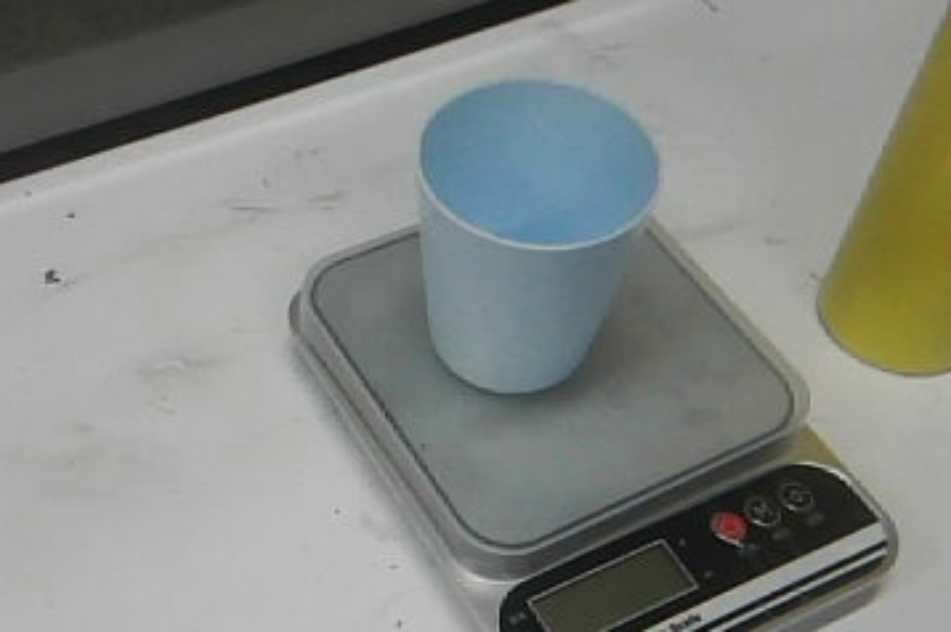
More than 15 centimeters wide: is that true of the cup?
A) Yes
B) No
B
